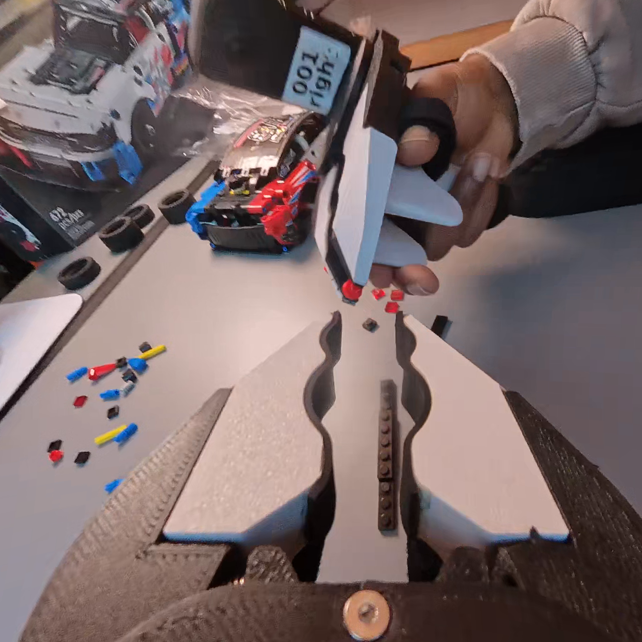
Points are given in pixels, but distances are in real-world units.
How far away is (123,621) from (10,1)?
63.4 centimetres

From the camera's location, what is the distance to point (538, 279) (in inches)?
9.90

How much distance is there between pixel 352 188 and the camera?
157 millimetres

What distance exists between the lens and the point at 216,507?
0.223 feet

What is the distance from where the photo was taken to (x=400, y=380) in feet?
0.77

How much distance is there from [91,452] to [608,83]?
42.7 cm

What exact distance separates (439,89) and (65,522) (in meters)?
0.33

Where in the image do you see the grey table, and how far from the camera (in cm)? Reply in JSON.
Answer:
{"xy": [605, 390], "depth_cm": 18.3}

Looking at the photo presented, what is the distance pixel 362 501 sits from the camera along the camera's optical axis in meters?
0.19

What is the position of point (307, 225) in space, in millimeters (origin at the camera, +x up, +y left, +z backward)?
(94, 7, -405)

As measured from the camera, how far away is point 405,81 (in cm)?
17.7

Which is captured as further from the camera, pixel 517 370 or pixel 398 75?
pixel 517 370

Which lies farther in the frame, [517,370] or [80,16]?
[80,16]

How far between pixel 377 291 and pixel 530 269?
0.11 meters

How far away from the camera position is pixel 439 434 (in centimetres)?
7.8

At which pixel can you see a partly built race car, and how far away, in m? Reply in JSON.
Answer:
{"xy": [264, 187], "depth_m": 0.390}

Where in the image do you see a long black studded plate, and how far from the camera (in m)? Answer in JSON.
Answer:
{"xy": [388, 454], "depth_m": 0.198}

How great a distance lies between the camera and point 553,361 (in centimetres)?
20.6

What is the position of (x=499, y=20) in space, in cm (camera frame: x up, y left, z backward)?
(41.7, -25.7, -54.6)
